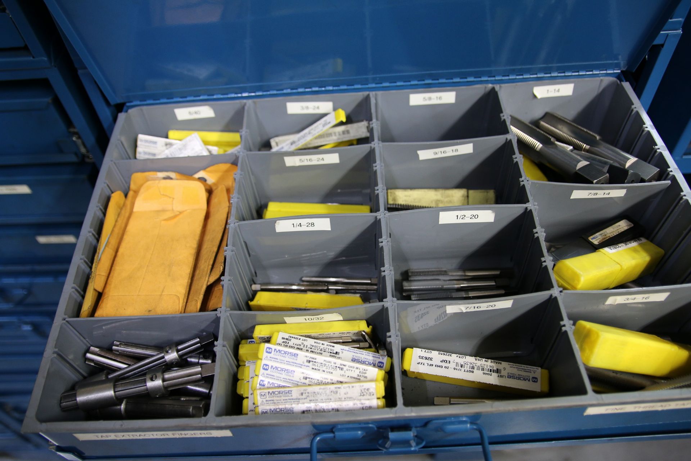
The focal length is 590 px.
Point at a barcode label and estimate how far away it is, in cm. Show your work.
Location: (476, 370)
Edges: (412, 358), (540, 379)
Size in pixels = √((540 - 412)² + (379 - 358)²) = 130 px
Real size ≈ 8.2 cm
Distance = focal length × real size / size in pixels = 590 × 8.2 / 130 = 37.2 cm
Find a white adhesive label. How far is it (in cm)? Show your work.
Location: (155, 435)
Edges: (75, 436), (231, 433)
Size in pixels = √((231 - 75)² + (436 - 433)²) = 156 px
Real size ≈ 8.7 cm
Distance = focal length × real size / size in pixels = 590 × 8.7 / 156 = 32.9 cm
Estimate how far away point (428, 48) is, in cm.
45.1
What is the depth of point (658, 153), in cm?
42.2
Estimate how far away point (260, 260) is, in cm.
44.0
